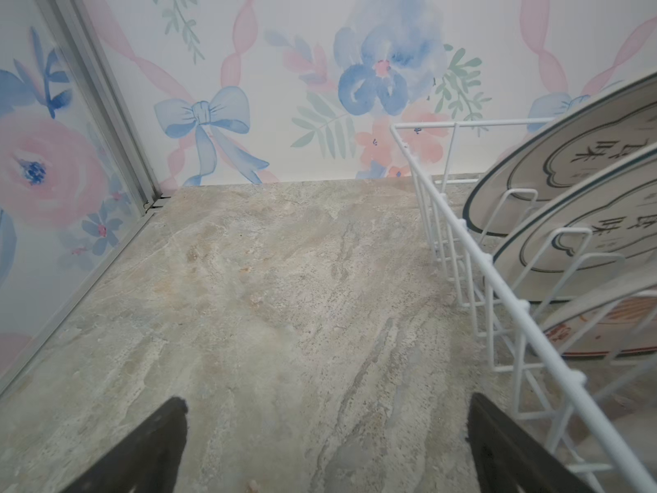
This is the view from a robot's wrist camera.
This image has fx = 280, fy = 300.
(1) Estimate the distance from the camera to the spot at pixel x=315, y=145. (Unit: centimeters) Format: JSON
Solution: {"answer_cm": 45.0}
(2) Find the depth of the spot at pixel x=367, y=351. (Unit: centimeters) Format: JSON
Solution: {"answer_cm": 21.4}
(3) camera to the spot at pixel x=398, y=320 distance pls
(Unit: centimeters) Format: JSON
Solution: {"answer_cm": 23.6}
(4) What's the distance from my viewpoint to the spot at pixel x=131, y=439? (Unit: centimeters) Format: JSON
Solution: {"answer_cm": 7.1}
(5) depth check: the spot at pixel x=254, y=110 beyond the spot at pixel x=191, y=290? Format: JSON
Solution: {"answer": true}
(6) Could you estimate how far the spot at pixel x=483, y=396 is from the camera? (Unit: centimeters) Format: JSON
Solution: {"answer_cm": 9.0}
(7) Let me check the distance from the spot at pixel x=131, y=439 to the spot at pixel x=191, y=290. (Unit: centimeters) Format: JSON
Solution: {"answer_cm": 21.7}
